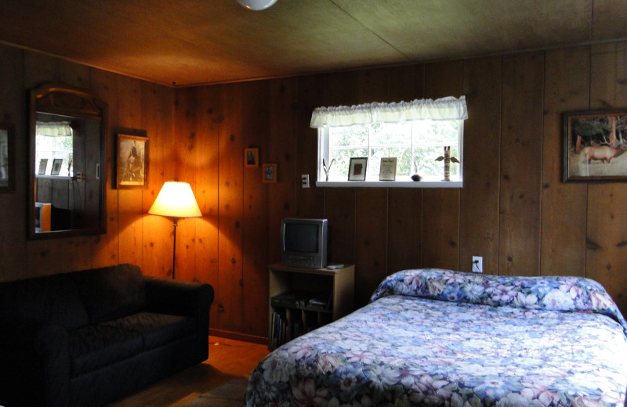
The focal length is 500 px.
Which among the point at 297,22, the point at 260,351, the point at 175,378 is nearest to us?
the point at 297,22

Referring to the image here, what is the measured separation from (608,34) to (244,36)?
7.44 feet

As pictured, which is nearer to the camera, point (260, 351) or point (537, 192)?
point (537, 192)

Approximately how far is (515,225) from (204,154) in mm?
2784

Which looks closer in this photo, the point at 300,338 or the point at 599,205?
the point at 300,338

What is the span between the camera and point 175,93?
4832mm

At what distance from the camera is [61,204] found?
3725 millimetres

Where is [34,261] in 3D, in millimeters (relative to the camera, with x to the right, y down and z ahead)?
(-1994, 412, 3584)

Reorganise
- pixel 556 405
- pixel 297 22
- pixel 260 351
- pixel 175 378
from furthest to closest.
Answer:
pixel 260 351
pixel 175 378
pixel 297 22
pixel 556 405

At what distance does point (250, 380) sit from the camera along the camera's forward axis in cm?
224

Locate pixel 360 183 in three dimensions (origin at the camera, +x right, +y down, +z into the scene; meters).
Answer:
(0.37, -0.16, 3.99)

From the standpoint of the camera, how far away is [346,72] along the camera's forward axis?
406 centimetres

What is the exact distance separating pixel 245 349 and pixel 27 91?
2590mm

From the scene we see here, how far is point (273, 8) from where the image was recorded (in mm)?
2703

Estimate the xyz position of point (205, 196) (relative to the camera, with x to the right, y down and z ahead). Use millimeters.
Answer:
(-1013, -70, 4707)

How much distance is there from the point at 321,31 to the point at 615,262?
2.37 metres

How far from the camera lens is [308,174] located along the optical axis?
166 inches

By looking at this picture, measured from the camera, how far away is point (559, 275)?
10.9ft

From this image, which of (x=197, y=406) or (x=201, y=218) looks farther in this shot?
(x=201, y=218)

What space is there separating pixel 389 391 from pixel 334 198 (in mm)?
2345

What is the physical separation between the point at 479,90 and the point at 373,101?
2.65 ft

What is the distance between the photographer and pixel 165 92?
15.5ft

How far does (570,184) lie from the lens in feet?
10.9
